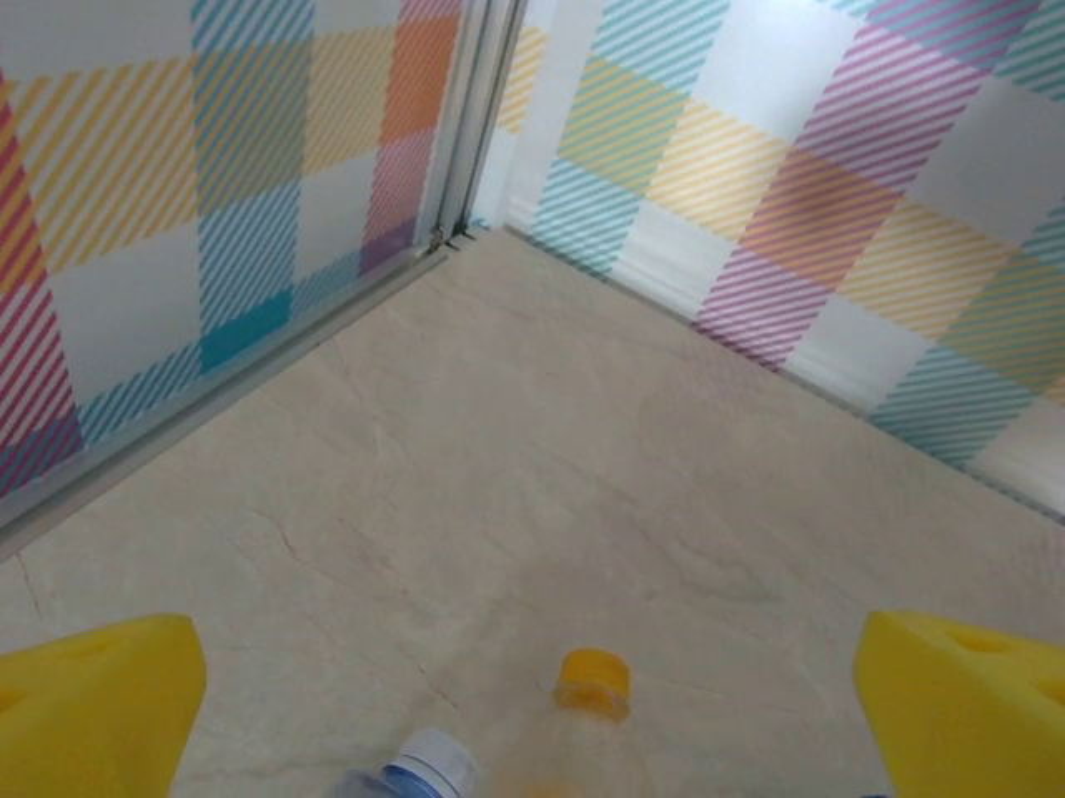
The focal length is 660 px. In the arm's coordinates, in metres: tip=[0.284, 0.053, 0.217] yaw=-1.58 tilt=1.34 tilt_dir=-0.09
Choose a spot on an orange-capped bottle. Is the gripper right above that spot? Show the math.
Orange-capped bottle: pixel (593, 680)
Spot straight below the gripper: below the image
Error right in the image ≈ 0.079 m
Error up in the image ≈ 0.081 m
Image right, in the arm's axes = (cos(yaw), sin(yaw)) = (cos(-1.58), sin(-1.58)) = (-0.009, -1.000)
Image up, in the arm's axes = (-sin(yaw), cos(yaw)) = (1.000, -0.009)
Move = error right × image right + error up × image up = 0.079 × (-0.009, -1.000) + 0.081 × (1.000, -0.009) = (0.080, -0.080) m
New position = tip + move = (0.284, 0.053) + (0.080, -0.080) = (0.364, -0.027) m
Distance to move = √(0.080² + (-0.080)²) = 0.113 m
Lined up (within 0.02 m)? 0.113 ≥ 0.02, so no
